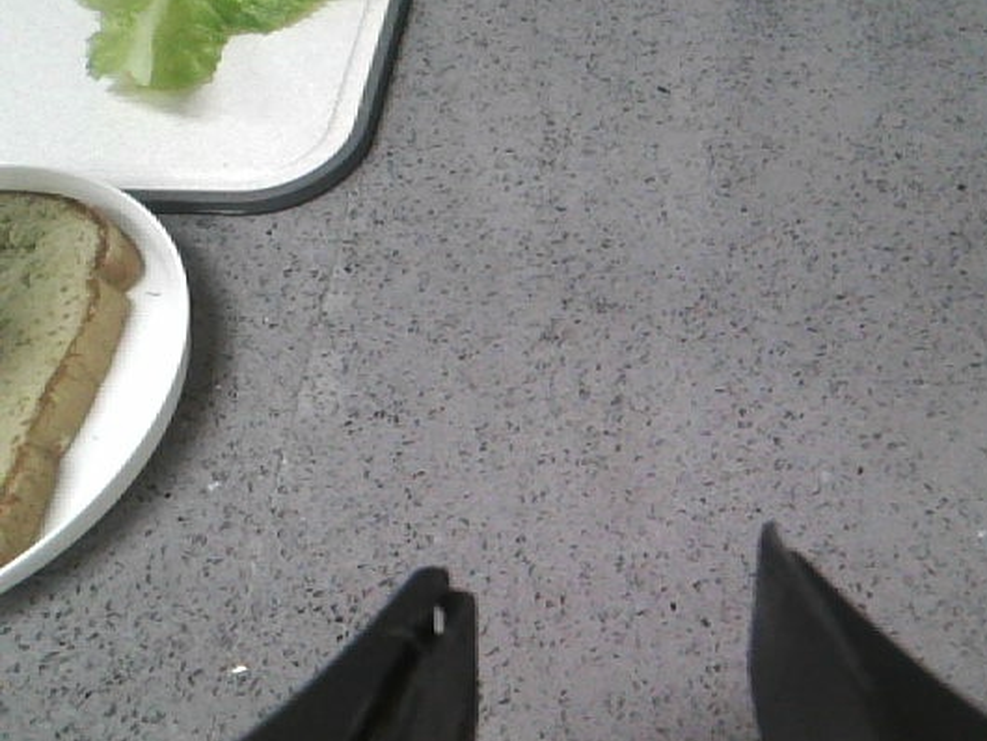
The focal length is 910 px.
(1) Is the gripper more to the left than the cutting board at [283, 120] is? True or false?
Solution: False
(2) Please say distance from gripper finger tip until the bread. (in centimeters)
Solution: 28.2 cm
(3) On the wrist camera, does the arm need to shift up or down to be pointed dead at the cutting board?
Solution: Up
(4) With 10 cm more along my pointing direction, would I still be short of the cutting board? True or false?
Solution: True
